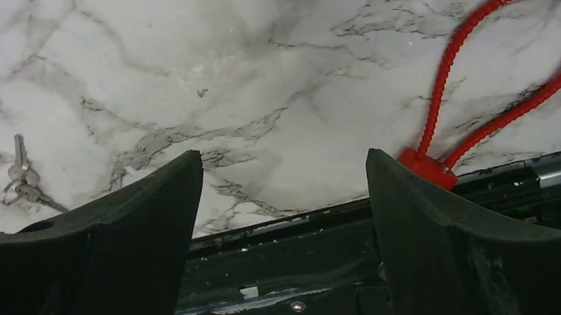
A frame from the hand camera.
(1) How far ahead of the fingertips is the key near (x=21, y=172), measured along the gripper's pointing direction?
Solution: 4.7 cm
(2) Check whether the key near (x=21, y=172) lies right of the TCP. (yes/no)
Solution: No
